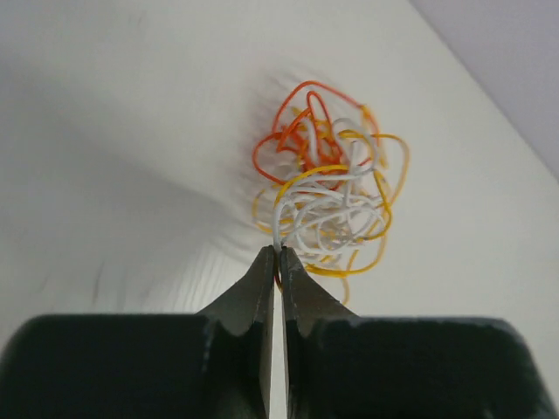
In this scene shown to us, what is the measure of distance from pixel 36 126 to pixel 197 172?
0.068 m

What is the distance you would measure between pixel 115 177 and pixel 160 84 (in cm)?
4.7

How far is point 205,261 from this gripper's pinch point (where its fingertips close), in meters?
0.048

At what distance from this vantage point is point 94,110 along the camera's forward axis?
0.472 feet

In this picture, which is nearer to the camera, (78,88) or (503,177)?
(78,88)

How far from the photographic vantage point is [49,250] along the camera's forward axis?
0.140 meters

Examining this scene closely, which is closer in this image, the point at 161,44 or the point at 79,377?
the point at 79,377

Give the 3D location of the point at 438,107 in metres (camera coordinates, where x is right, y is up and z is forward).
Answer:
(0.125, 0.085, 0.270)

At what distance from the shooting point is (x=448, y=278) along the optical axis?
0.304m

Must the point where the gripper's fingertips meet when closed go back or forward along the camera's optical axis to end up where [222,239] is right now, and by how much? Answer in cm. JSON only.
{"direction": "forward", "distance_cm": 3.2}

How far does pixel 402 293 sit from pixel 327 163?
140 mm

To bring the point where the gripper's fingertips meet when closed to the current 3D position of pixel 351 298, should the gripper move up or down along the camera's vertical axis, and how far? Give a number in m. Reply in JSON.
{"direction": "down", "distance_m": 0.042}

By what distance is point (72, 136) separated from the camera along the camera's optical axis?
14.1 cm

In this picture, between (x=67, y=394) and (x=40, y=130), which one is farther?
(x=40, y=130)

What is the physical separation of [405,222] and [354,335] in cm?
24.7

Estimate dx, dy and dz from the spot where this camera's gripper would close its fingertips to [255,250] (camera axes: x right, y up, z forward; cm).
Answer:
(-1.3, -0.3, 4.4)

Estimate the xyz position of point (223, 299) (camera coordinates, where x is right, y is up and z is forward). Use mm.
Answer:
(-15, -22, 88)

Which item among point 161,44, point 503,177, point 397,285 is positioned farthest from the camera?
point 503,177

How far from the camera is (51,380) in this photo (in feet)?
0.099

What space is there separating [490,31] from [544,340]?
40.9cm

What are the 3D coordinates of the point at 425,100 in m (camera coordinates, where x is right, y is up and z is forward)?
(0.111, 0.087, 0.261)

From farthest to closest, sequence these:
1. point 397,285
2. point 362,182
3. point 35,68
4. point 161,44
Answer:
point 397,285, point 362,182, point 161,44, point 35,68

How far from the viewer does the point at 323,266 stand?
0.215m

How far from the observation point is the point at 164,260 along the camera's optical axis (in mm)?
166

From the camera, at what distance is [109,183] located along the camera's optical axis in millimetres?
150

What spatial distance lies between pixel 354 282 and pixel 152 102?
16.9 cm

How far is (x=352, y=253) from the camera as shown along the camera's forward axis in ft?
0.767
